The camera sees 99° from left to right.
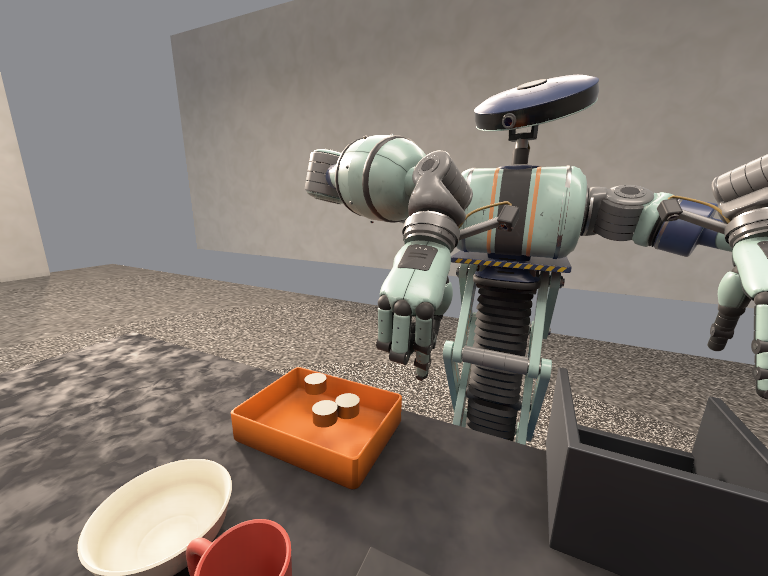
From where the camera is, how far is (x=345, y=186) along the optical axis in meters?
0.465

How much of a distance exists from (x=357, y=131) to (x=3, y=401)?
597.9cm

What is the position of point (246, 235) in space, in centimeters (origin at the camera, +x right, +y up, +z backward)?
(-311.8, 119.0, -742.3)

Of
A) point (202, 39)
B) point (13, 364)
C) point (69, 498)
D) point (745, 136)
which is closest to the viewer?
point (69, 498)

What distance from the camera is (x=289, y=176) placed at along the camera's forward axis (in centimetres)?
658.3

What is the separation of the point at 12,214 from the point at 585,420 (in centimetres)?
733.8

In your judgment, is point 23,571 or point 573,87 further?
point 573,87

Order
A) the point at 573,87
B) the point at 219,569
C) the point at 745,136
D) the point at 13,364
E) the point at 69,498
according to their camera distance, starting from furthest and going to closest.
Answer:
1. the point at 745,136
2. the point at 13,364
3. the point at 573,87
4. the point at 69,498
5. the point at 219,569

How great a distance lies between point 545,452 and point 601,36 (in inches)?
220.86

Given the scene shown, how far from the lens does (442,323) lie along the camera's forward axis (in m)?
3.405

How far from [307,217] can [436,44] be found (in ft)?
11.994

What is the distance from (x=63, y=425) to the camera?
0.529 m

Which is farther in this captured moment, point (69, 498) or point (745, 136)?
point (745, 136)

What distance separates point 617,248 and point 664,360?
2.424 m

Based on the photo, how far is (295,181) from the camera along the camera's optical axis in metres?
6.550

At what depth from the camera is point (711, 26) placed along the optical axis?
147.05 inches

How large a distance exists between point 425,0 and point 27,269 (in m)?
7.200

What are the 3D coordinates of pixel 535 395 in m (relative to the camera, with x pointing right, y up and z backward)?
(0.395, -0.280, -0.854)

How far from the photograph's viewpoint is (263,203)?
276.12 inches

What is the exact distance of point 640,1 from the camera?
3930 mm

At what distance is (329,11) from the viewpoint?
550.9cm

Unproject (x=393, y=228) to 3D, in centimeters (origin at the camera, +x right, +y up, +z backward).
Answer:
(17.1, 107.2, -590.1)

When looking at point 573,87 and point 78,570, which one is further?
point 573,87
